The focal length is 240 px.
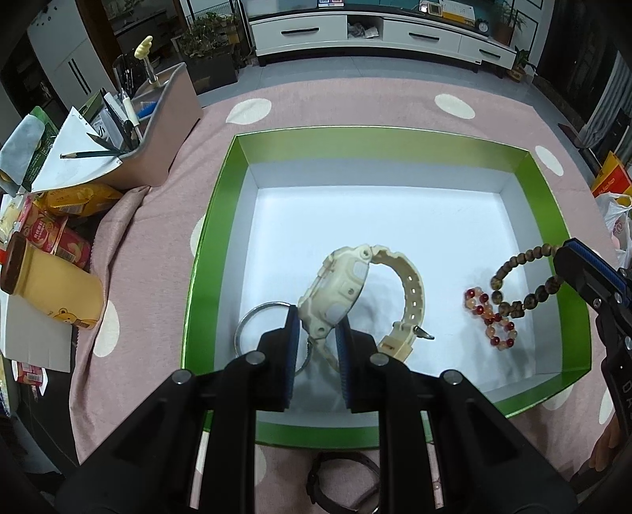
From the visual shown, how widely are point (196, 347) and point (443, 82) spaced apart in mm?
1739

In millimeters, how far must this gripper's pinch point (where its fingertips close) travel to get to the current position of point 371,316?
64

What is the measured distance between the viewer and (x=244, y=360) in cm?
7.6

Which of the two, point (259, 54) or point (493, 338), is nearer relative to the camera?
point (493, 338)

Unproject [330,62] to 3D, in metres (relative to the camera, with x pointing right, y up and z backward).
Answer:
(0.093, 1.211, -1.222)

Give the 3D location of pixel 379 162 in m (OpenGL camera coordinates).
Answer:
(0.055, 0.076, -0.195)

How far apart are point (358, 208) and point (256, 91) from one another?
274mm

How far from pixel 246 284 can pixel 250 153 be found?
0.110m

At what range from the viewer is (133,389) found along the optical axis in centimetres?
15.7

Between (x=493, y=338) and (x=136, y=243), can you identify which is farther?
(x=136, y=243)

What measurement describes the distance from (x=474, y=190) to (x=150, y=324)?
35.6 centimetres

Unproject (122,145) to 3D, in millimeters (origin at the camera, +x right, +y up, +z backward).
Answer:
(-246, 133, -214)

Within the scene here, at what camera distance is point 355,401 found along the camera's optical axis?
0.210 feet

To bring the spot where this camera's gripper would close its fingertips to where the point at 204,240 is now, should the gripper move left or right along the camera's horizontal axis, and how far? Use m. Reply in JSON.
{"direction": "left", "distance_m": 0.066}

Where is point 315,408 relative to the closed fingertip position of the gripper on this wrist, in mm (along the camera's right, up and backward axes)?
(0, -80, -20)

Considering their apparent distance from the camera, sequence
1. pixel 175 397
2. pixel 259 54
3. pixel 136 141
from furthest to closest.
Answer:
pixel 259 54 > pixel 136 141 > pixel 175 397

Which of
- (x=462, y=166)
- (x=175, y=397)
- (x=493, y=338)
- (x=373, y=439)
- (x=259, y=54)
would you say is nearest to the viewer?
(x=175, y=397)

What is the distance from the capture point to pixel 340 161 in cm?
19.7

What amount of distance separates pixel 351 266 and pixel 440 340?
0.122 meters

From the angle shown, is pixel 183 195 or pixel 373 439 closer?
pixel 373 439

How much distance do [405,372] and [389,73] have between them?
5.228ft

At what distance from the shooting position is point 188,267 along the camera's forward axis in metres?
0.208

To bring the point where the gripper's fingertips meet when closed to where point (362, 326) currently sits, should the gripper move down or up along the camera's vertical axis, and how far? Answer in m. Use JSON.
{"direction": "down", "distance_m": 0.022}

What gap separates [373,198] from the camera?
0.718 ft

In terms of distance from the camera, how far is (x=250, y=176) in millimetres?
209

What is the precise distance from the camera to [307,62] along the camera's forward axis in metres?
1.242

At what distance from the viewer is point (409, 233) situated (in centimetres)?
20.2
